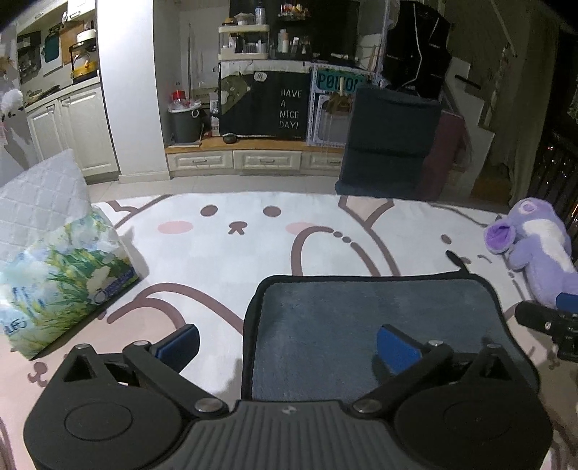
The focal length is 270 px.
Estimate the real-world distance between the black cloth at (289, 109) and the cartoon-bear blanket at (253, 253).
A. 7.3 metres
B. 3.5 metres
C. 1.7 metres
C
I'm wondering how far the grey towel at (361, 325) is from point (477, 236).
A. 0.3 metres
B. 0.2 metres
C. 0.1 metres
A
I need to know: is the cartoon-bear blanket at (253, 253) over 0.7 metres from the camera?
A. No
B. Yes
A
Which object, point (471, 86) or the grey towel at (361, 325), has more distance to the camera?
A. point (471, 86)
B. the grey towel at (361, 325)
A
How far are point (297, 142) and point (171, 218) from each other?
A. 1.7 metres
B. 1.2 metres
A
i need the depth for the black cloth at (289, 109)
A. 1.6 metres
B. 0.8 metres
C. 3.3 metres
A
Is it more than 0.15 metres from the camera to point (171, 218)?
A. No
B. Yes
B
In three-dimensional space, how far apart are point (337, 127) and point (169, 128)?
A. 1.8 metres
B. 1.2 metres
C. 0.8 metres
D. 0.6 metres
B
